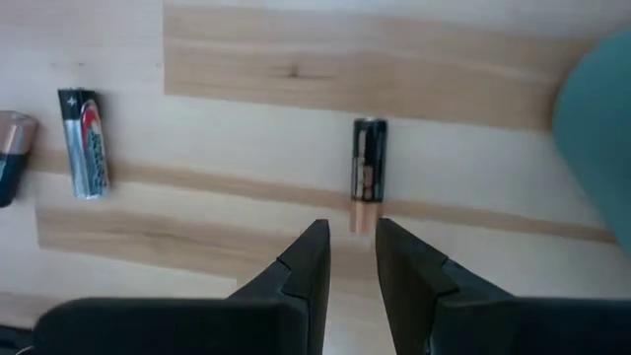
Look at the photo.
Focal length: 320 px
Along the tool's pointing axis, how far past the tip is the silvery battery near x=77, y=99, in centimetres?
4.7 centimetres
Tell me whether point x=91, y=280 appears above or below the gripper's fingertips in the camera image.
Below
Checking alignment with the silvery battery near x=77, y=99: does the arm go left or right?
Left
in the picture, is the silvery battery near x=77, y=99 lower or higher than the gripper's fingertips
Higher
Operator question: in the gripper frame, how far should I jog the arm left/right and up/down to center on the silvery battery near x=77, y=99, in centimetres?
Left: 11.7 centimetres, up: 4.0 centimetres
